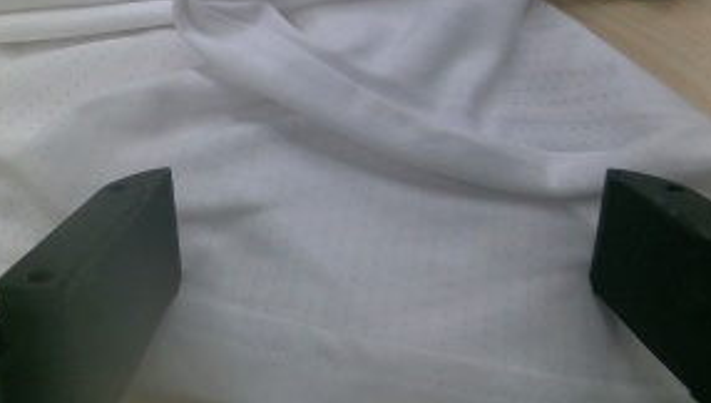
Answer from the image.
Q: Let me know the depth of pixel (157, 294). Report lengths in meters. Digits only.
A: 0.082
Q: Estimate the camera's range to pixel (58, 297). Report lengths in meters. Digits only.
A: 0.056
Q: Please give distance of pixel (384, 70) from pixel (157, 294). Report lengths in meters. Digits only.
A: 0.059
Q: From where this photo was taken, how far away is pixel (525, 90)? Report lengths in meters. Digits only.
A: 0.117
